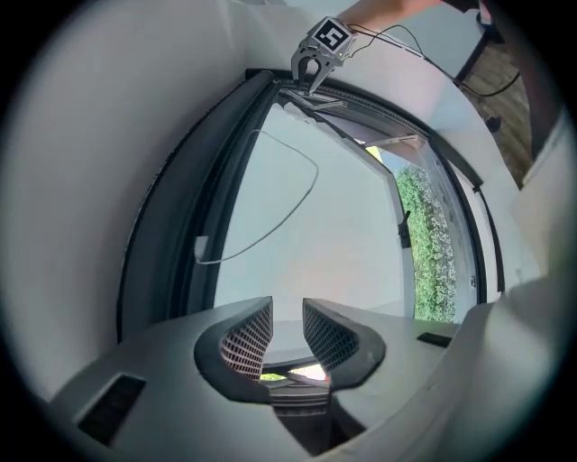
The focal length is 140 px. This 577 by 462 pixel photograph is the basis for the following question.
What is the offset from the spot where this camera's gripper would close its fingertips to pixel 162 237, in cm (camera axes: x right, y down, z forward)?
(-14.3, -4.5, 0.5)

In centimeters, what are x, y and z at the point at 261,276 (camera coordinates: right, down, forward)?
(-5.6, 9.3, 26.1)

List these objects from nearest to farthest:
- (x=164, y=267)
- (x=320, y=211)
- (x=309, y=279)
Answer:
1. (x=164, y=267)
2. (x=309, y=279)
3. (x=320, y=211)

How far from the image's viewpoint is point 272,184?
13.03 inches

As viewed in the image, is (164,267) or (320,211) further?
(320,211)

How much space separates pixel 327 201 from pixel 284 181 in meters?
0.14

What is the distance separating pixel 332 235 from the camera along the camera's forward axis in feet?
1.22

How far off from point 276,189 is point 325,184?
178mm

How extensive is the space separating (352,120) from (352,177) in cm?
27.9

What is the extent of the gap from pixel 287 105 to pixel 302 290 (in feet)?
2.11

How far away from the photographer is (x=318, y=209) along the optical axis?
1.227 feet

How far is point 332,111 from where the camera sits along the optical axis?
0.46m

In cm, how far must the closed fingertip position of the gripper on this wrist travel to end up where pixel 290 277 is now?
18.4

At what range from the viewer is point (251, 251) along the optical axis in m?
0.27

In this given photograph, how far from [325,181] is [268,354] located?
47.6 centimetres

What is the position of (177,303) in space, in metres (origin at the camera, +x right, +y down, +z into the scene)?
(-0.117, 0.078, 0.109)

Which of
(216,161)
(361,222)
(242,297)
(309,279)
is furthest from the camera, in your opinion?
(361,222)

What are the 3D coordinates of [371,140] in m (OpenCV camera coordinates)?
(0.424, -0.459, 0.562)

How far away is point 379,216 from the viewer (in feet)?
1.71

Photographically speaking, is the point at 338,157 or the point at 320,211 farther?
the point at 338,157

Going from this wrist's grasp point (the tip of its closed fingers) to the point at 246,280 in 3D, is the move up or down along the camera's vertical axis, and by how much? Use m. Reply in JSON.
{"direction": "down", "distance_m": 0.044}

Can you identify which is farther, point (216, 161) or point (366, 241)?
point (366, 241)

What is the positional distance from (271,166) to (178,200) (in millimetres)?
267

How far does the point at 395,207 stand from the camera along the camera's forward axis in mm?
616

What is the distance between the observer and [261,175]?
12.77 inches

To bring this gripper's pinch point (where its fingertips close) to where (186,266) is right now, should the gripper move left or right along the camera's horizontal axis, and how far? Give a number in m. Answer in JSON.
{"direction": "left", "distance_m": 0.120}

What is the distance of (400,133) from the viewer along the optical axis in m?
0.46
